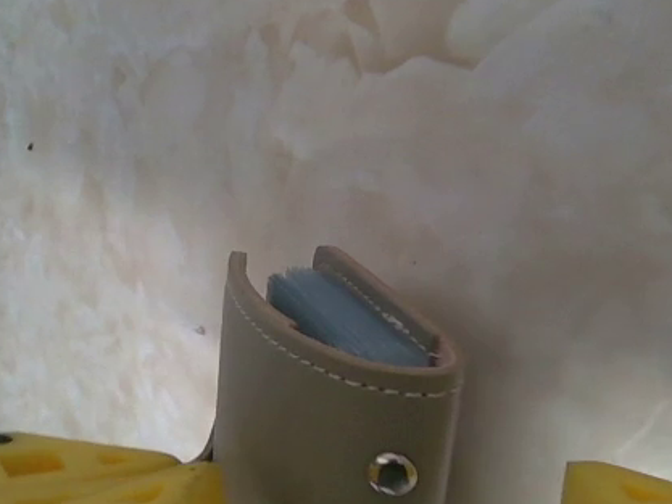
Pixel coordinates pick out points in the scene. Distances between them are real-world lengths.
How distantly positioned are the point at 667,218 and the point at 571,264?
2.1 centimetres

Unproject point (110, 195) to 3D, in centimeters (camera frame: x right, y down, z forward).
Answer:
(-9.3, -2.3, 27.0)

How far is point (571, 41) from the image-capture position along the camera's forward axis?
122 mm

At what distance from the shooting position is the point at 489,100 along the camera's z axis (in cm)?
13.7

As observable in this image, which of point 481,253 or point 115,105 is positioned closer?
point 481,253

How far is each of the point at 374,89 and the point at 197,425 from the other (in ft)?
0.452

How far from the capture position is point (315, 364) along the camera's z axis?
9.4 centimetres

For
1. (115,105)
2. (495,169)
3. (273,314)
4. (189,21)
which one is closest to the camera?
(273,314)

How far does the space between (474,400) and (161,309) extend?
0.140 metres

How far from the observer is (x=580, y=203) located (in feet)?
0.402

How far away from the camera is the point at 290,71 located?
18.4 cm

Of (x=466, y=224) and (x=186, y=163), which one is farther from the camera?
(x=186, y=163)

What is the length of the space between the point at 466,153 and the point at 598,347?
5.1 centimetres

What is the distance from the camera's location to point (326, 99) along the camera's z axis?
17.4 cm

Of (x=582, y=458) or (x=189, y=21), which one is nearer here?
(x=582, y=458)

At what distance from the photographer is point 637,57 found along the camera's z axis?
113 millimetres

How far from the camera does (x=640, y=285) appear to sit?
115mm

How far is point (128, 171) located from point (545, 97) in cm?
18.1

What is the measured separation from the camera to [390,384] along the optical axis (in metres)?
0.087

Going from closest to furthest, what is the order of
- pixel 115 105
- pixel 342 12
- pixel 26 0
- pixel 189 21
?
pixel 342 12, pixel 189 21, pixel 115 105, pixel 26 0

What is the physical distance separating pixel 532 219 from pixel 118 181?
0.613 ft

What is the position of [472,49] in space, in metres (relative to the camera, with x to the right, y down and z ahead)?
(0.031, -0.045, 0.139)

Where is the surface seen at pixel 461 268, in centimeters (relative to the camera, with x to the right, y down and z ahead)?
(2.9, 0.4, 14.4)
